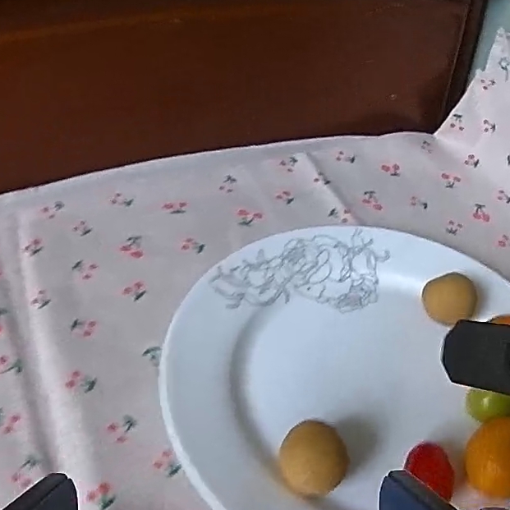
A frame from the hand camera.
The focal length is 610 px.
depth to the plate @ (304, 325): 11.6 inches
breadth of the olive-brown round fruit @ (313, 455): 1.0 inches
